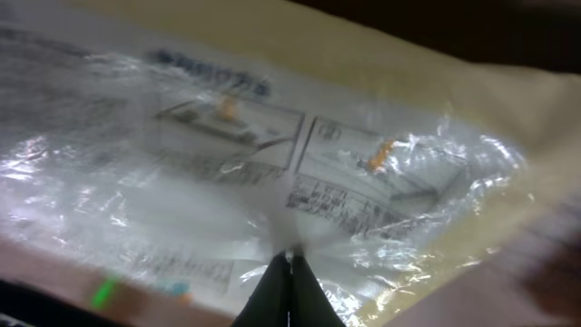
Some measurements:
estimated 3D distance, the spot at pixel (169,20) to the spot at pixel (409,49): 5 cm
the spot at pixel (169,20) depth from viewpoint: 7 cm
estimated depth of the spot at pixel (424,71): 6 cm
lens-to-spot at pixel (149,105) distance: 8 cm
